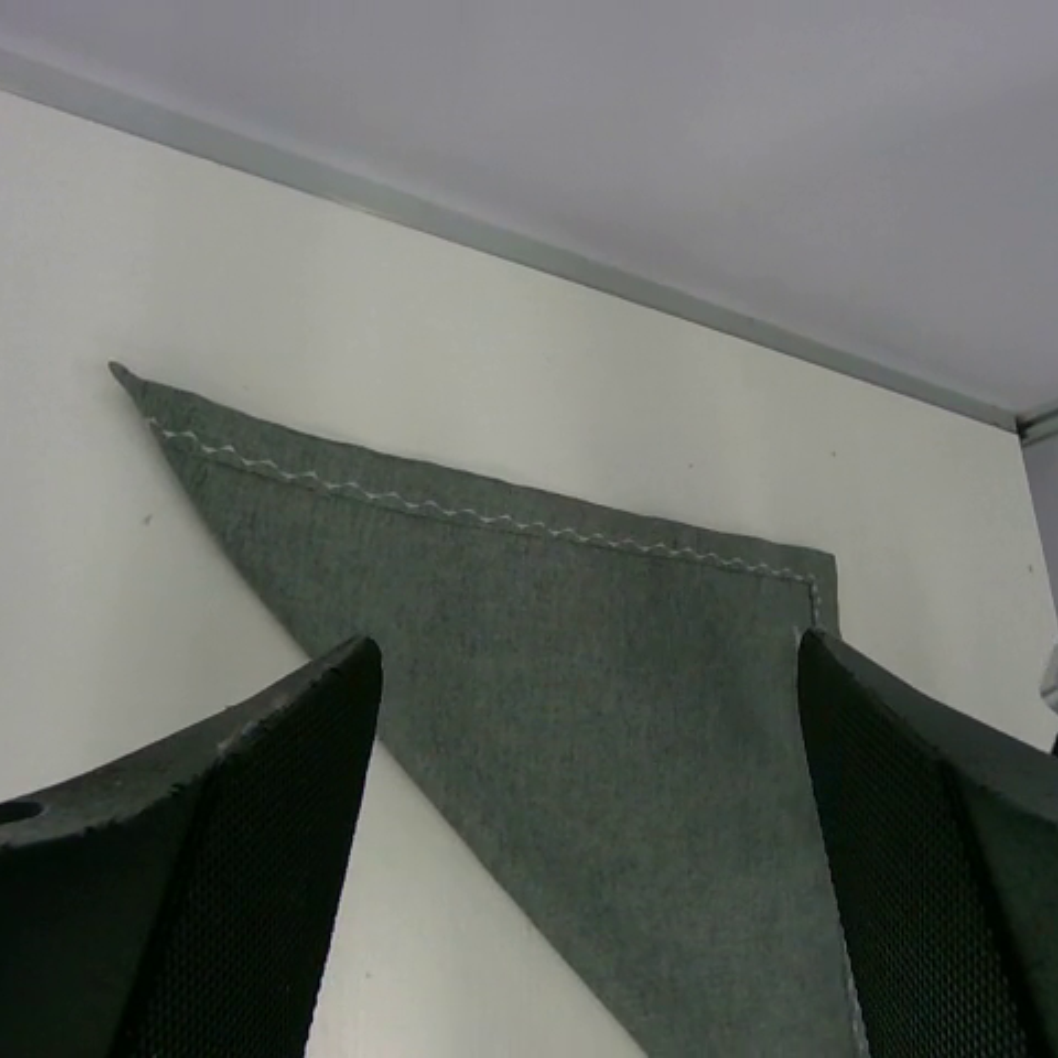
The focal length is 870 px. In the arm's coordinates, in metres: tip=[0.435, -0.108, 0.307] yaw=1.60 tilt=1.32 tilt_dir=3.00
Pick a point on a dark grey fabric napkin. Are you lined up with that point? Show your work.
Dark grey fabric napkin: pixel (589, 706)
Where the gripper would land if it went straight down: (222, 786)
Error right in the image: about 0.193 m
Error up in the image: about 0.055 m
Image right, in the arm's axes = (cos(yaw), sin(yaw)) = (cos(1.60), sin(1.60)) = (-0.029, 1.000)
Image up, in the arm's axes = (-sin(yaw), cos(yaw)) = (-1.000, -0.029)
Move = error right * image right + error up * image up = 0.193 * (-0.029, 1.000) + 0.055 * (-1.000, -0.029) = (-0.061, 0.191) m
New position = tip + move = (0.435, -0.108) + (-0.061, 0.191) = (0.374, 0.083) m
Length of the move = sqrt((-0.061)^2 + 0.191^2) = 0.201 m
Lined up (within 0.02 m)? 0.201 >= 0.02, so no
